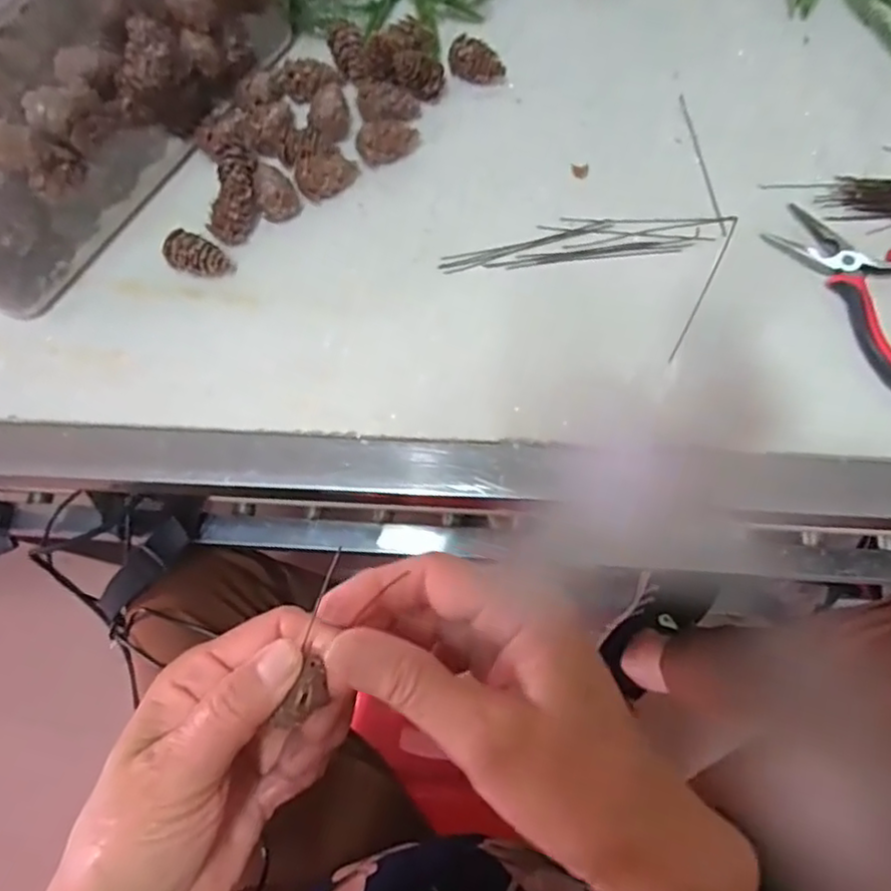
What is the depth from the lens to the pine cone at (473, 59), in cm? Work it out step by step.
Opposite edges: (449, 66), (505, 66)
Actual size across the view ~ 3.4 cm
Apparent size = 505 - 449 = 56 px
Focal length ~ 660 px
Depth = focal length * actual size / apparent size = 660 * 3.4 / 56 = 40.1 cm
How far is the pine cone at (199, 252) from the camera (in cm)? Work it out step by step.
Opposite edges: (164, 241), (235, 270)
Actual size across the view ~ 4.3 cm
Apparent size = sqrt((235 - 164)**2 + (270 - 241)**2) = 77 px
Depth = focal length * actual size / apparent size = 660 * 4.3 / 77 = 36.9 cm
